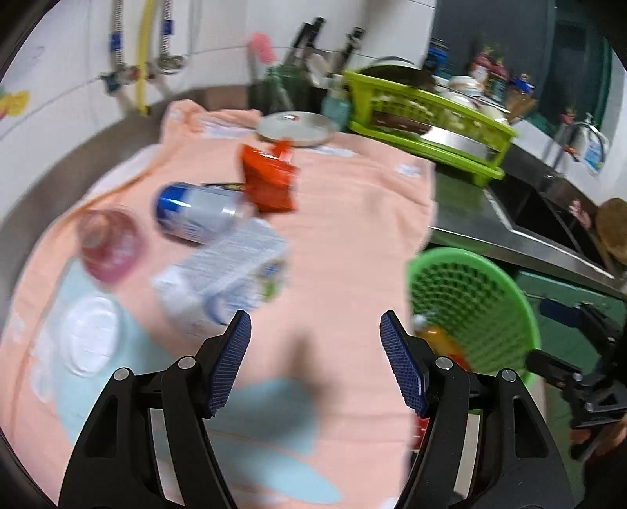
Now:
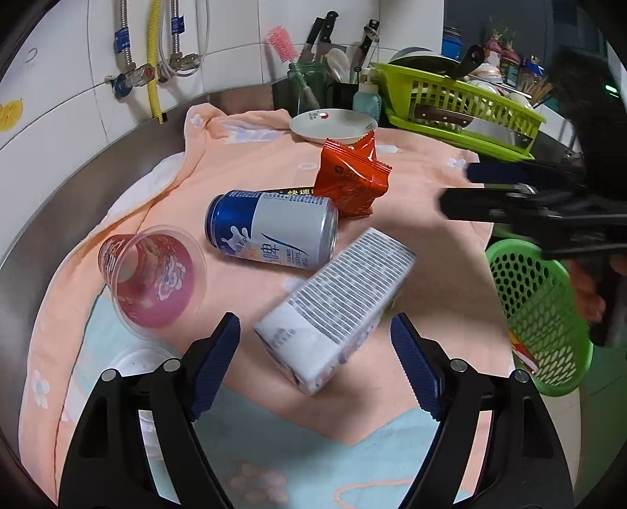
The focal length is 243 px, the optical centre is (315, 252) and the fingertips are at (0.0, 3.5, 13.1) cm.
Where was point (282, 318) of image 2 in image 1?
[167, 275]
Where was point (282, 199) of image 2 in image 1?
[203, 191]
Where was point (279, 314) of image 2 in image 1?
[167, 272]
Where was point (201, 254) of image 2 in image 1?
[148, 231]
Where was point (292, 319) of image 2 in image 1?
[173, 277]
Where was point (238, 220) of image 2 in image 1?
[170, 205]
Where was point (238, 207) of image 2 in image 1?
[171, 196]
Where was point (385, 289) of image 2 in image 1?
[239, 263]
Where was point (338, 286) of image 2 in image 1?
[208, 257]
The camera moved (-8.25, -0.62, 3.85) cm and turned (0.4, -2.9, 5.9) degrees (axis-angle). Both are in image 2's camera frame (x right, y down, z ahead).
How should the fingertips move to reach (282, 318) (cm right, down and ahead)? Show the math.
In image 1: (167, 275)
Lens distortion: too large to triangulate
Depth by eye ≈ 12.2 cm
Right of the camera = (x - centre x) * depth / focal length = (282 - 315) * 12.2 / 243 = -1.7 cm
Down from the camera = (y - centre y) * depth / focal length = (318 - 252) * 12.2 / 243 = 3.3 cm
Offset = (right, down, depth) - fingertips = (-1.7, 3.3, 12.2) - (0.0, 3.5, 13.1) = (-1.7, -0.2, -0.9) cm
Between the fingers? yes
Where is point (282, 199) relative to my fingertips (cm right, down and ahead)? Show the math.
In image 1: (203, 191)
Lens distortion: too large to triangulate
Depth by eye ≈ 19.2 cm
Right of the camera = (x - centre x) * depth / focal length = (282 - 315) * 19.2 / 243 = -2.6 cm
Down from the camera = (y - centre y) * depth / focal length = (199 - 252) * 19.2 / 243 = -4.2 cm
Offset = (right, down, depth) - fingertips = (-2.6, -4.2, 19.2) - (0.0, 3.5, 13.1) = (-2.6, -7.7, 6.1) cm
Between the fingers? no
